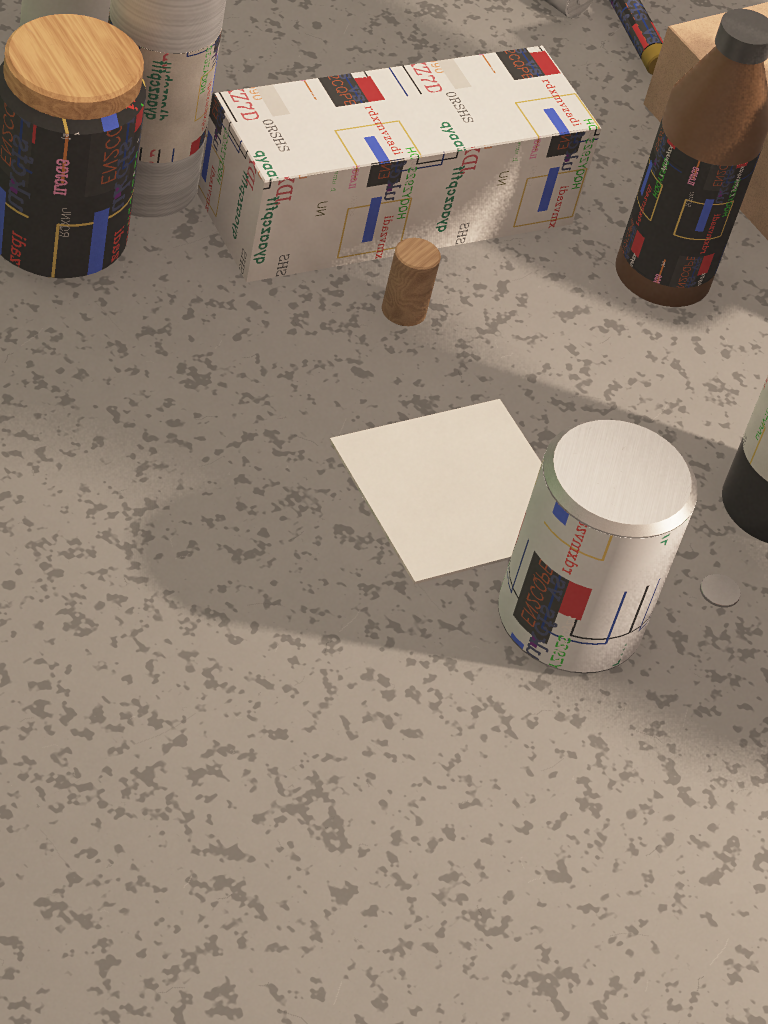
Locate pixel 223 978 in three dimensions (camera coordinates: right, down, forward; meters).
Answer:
(-0.069, 0.200, 1.060)

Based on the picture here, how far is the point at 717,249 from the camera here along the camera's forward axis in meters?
1.38

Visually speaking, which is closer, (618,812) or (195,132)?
(618,812)

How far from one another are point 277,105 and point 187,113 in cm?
5.1

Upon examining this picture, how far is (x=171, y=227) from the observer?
1.37 m

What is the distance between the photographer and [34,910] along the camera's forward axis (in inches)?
41.99

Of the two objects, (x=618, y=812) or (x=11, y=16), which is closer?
(x=618, y=812)

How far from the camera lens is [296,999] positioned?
106.0 cm

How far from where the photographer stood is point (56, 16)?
1.28 meters

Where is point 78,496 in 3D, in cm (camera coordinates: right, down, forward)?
(-15.2, -0.8, 122.8)

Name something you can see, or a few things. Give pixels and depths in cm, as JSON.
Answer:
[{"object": "box", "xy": [394, 160], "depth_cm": 132.8}, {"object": "coin", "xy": [720, 590], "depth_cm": 125.8}]

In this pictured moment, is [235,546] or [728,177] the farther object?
[728,177]

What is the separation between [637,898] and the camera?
44.31 inches

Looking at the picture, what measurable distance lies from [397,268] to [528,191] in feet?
0.37

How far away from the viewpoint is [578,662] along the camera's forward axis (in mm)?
1197

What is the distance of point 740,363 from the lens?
137.8cm

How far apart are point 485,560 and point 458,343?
158mm

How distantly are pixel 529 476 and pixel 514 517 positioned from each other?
0.03 metres
